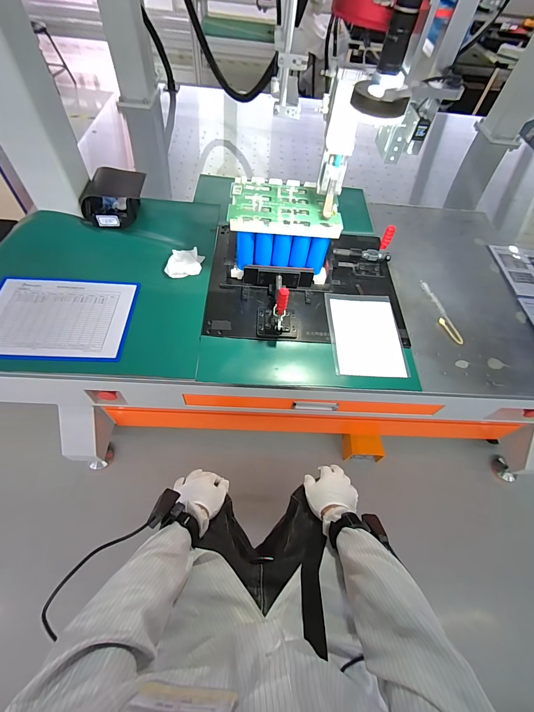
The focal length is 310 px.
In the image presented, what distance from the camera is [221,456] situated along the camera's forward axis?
4.389 feet

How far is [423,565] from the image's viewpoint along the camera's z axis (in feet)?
5.447

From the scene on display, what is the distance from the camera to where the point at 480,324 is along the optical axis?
2.513 feet

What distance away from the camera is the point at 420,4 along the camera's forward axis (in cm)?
33.5

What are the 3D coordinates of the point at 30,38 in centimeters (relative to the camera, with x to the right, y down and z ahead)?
(-46.5, -62.5, 61.8)

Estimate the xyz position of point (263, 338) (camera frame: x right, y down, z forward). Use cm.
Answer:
(-0.8, -3.8, 69.8)

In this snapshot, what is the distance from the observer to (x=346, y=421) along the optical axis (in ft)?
4.277

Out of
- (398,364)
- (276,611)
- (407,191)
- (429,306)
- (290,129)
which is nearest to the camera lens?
(276,611)

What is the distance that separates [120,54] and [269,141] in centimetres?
63.3

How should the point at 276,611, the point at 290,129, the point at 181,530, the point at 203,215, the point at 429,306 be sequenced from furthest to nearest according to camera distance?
1. the point at 290,129
2. the point at 203,215
3. the point at 429,306
4. the point at 181,530
5. the point at 276,611

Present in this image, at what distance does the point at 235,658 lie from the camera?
37.5 centimetres

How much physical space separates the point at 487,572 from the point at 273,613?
61.83 inches

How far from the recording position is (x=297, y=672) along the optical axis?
0.294m

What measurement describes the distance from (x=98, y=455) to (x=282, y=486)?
706 mm

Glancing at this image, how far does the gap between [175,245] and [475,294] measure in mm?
798

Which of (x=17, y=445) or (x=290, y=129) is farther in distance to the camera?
(x=17, y=445)

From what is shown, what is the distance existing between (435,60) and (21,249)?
2.983ft

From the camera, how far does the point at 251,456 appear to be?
1331 millimetres

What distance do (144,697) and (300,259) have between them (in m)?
0.739

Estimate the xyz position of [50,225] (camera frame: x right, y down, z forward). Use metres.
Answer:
(-0.554, -0.334, 0.804)

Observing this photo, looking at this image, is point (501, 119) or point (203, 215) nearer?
point (203, 215)

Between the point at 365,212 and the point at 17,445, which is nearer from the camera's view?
the point at 365,212

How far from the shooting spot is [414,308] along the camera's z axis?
2.552 feet
